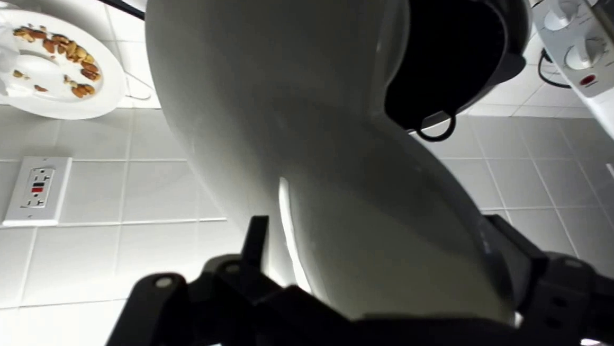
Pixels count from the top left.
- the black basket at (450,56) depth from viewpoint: 26.7 cm
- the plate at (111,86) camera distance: 59.8 cm
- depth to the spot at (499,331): 9.0 cm
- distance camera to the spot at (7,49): 48.2 cm
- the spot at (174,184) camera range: 62.3 cm
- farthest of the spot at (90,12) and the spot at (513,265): the spot at (90,12)
